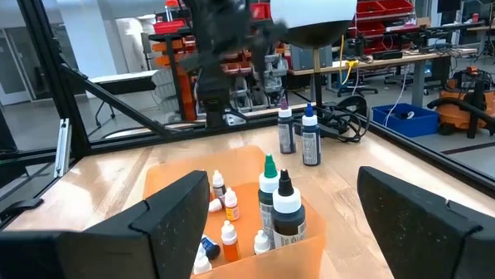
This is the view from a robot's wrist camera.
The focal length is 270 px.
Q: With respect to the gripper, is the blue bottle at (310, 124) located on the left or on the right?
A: Right
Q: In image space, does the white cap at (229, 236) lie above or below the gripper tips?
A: Below
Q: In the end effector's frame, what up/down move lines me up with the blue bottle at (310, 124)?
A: 10.7cm down
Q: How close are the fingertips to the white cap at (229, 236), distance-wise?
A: 21.4cm
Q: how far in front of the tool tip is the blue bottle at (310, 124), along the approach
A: 36.6cm
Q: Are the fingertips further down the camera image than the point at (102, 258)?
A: No
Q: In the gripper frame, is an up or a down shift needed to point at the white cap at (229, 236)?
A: Down
